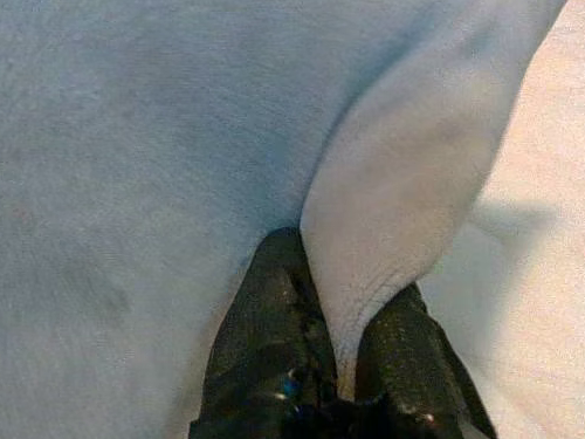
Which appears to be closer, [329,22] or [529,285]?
[329,22]

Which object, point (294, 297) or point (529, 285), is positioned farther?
point (529, 285)

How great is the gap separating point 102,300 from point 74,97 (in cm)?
3.5

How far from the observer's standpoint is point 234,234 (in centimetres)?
9.3

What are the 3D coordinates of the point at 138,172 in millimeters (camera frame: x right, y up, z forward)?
(-28, 8, 85)

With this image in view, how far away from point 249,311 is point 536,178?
40.2 cm

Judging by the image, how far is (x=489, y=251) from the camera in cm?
34.3

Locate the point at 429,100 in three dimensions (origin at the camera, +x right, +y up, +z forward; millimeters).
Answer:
(24, 21, 86)

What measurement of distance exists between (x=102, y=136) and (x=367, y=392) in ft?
0.194

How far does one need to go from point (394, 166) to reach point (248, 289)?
33mm

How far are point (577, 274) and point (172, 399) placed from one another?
1.048 ft

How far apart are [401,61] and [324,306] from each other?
1.96 inches

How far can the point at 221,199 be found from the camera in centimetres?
9.2

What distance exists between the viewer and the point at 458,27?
0.092 metres

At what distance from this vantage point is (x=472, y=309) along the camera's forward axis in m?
0.304

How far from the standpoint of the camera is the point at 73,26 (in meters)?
0.077

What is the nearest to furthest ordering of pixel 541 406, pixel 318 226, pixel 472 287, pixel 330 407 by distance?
pixel 330 407
pixel 318 226
pixel 541 406
pixel 472 287

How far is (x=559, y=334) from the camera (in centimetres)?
28.9

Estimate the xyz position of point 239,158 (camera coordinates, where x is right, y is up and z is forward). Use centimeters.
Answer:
(-1.0, 1.2, 9.2)

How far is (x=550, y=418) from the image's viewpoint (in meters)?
0.250

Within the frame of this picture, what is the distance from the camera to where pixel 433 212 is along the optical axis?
7.8 centimetres

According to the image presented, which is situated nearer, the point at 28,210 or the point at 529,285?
the point at 28,210

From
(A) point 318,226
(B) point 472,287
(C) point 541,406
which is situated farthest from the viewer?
(B) point 472,287
